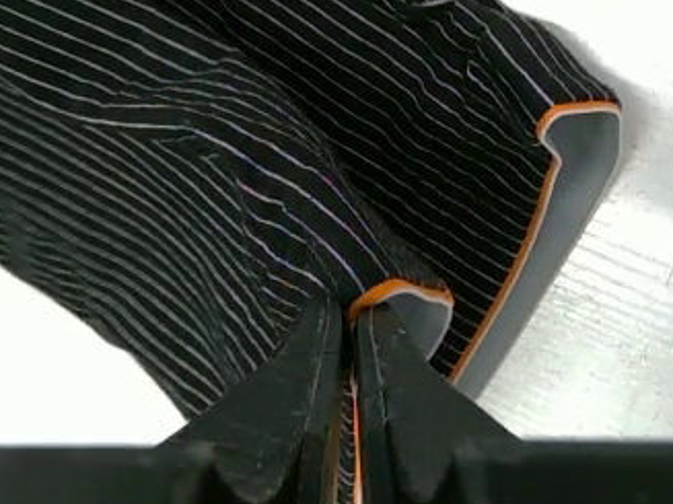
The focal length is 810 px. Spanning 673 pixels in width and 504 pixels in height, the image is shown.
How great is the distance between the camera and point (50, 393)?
0.333 m

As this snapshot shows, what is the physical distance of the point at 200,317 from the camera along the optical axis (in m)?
0.227

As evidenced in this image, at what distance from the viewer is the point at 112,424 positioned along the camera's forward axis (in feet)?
1.053

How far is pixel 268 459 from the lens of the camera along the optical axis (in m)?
0.077

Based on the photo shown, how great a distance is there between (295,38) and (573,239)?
0.093 meters

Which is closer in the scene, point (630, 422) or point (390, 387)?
point (390, 387)

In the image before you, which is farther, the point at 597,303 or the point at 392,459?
the point at 597,303

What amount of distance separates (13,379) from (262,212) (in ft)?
0.687

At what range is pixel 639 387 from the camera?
22.1cm

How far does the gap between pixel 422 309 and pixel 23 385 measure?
0.241 metres

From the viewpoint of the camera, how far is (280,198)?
173 millimetres

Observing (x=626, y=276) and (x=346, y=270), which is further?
(x=626, y=276)

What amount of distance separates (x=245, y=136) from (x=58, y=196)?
87mm

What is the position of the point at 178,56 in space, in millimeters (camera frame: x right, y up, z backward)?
(-42, 52, -214)

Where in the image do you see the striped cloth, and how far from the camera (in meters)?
[112,122], 0.223 meters

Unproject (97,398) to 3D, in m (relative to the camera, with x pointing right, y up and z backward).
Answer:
(-0.093, -0.056, -0.320)

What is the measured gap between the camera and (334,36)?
217 millimetres

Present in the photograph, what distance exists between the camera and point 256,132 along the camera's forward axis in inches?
7.39
